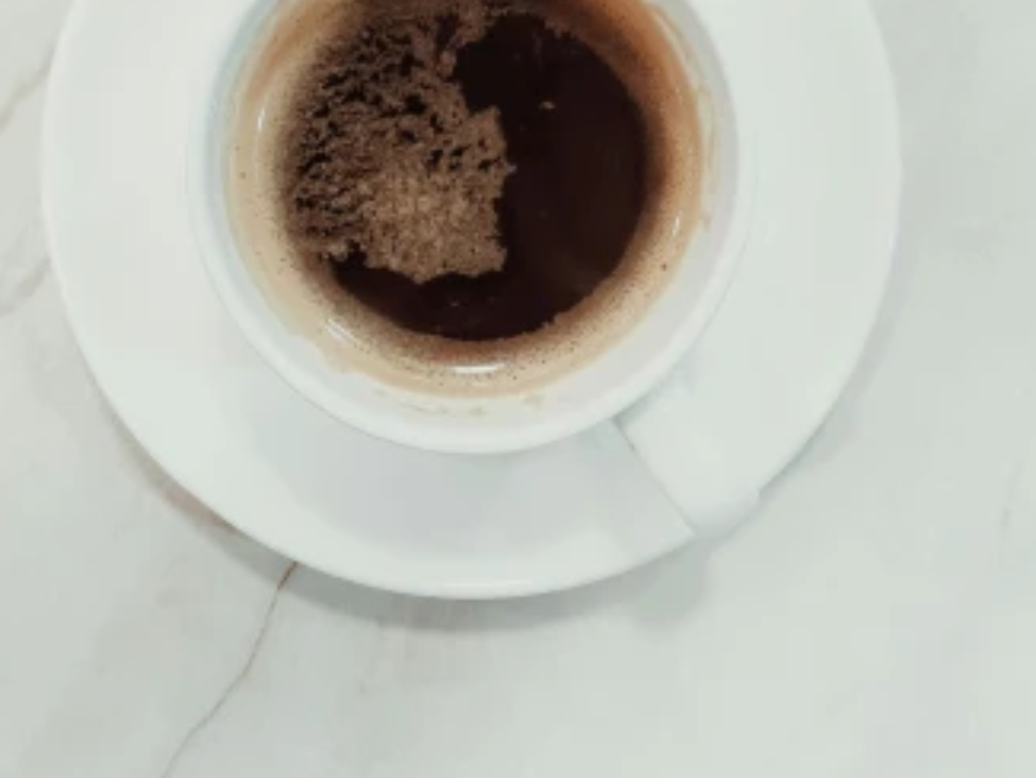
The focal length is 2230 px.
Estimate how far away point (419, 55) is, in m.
0.38
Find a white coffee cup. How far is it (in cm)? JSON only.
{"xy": [610, 365], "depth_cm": 34.5}
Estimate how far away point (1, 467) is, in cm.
39.6
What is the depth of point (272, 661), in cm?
40.0
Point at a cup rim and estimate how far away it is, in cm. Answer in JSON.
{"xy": [396, 406], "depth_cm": 33.7}
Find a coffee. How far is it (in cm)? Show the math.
Position in the image: (466, 154)
Opposite edges: (231, 161), (699, 148)
Span in the image = sqrt((699 - 231)^2 + (161 - 148)^2) = 468 px
True span ≈ 7.9 cm
Distance = focal length * true span / span in the image = 2230 * 7.9 / 468 = 37.6 cm
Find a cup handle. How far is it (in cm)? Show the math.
Position in the image: (686, 457)
Opposite edges: (648, 393), (728, 530)
Span in the image = sqrt((728 - 648)^2 + (530 - 393)^2) = 159 px
True span ≈ 2.4 cm
Distance = focal length * true span / span in the image = 2230 * 2.4 / 159 = 33.7 cm
